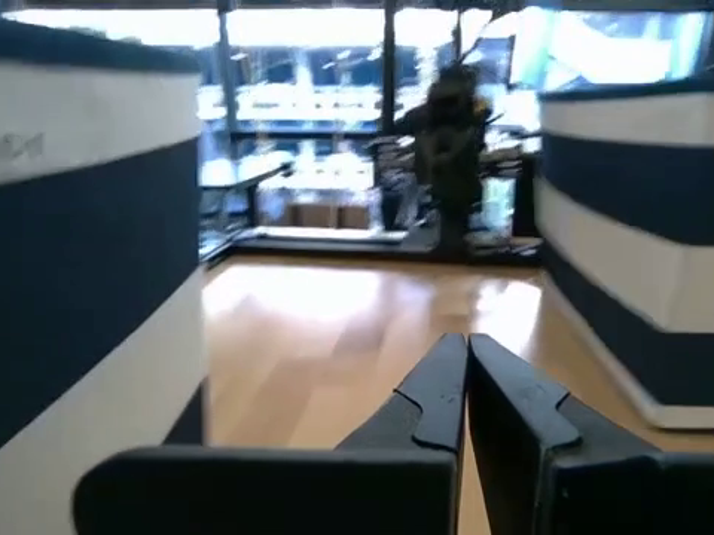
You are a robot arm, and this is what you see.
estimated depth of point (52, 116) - 13.4 cm
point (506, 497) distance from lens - 7.0 cm
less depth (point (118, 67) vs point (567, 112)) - point (118, 67)
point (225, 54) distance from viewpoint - 330.8 cm
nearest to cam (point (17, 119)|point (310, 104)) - point (17, 119)
